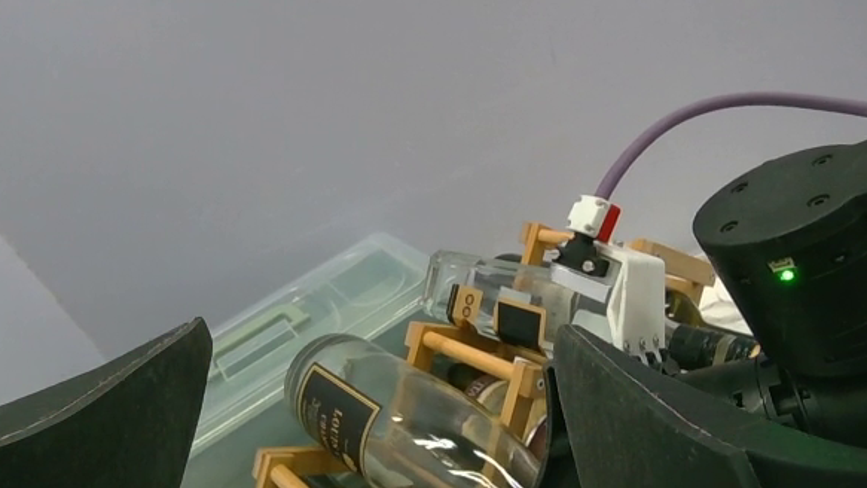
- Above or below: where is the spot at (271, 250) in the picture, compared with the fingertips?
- Above.
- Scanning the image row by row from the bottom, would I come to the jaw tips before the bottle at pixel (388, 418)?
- No.
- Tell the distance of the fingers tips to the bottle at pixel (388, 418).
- 22.4 centimeters.
